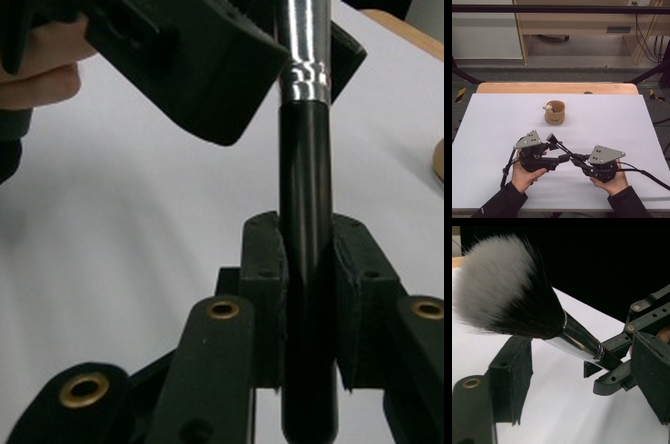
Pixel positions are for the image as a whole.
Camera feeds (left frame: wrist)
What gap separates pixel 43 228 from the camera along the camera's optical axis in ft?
0.827

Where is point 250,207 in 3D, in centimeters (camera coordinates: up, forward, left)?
(0.9, 26.9, -2.0)

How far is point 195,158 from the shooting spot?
0.303m

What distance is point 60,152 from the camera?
0.994ft

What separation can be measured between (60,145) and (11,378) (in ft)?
0.574

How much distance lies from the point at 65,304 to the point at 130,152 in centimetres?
12.9

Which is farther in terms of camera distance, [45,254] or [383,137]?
[383,137]

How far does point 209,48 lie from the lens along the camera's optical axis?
72 millimetres

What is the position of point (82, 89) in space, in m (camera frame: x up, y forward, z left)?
(0.116, 0.365, 0.120)

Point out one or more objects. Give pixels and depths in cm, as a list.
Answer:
- black handle (304, 230): 7.8 cm

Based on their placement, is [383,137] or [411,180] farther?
[383,137]

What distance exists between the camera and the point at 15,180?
0.281 metres

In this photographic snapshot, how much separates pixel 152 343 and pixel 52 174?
0.148 metres

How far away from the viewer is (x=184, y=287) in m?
0.224

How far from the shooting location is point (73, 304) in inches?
8.53

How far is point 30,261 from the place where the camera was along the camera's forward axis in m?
0.235

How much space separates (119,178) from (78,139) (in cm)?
5.7

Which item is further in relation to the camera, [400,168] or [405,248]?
[400,168]
